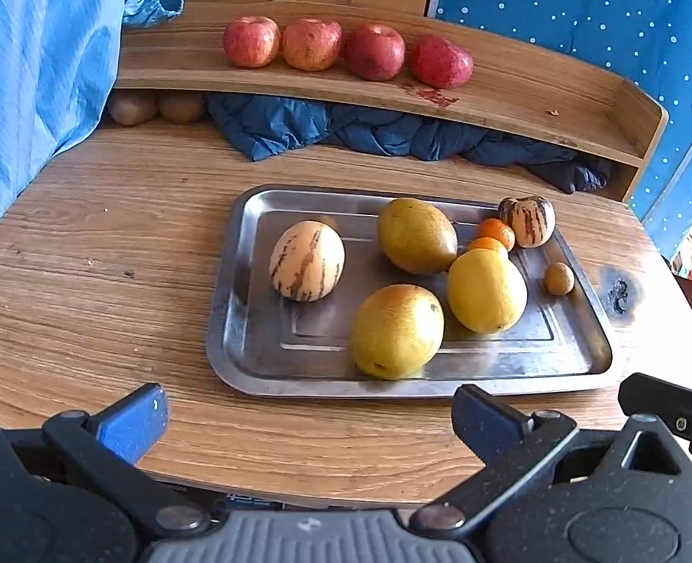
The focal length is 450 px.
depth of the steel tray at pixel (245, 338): 28.2cm.
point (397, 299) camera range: 25.6cm.
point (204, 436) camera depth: 23.2cm.
